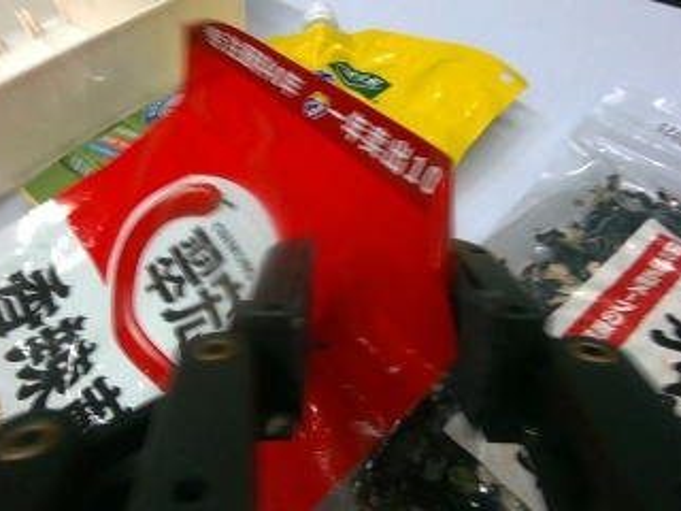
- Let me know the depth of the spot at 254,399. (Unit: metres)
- Along the camera's viewing axis, the spot at 254,399 is 0.061 m out.
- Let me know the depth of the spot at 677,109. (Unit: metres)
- Along the camera's viewing axis, the spot at 677,109 is 0.233 m out.
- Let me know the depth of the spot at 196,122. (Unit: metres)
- Along the camera's viewing axis, the spot at 196,122 is 0.167 m out.
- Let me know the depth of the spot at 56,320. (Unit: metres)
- Along the camera's viewing axis, the spot at 56,320 is 0.151 m out.
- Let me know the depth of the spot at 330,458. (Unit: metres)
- Along the camera's viewing axis, the spot at 330,458 is 0.087 m out.
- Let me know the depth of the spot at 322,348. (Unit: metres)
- Along the camera's viewing axis, the spot at 322,348 is 0.095 m out.
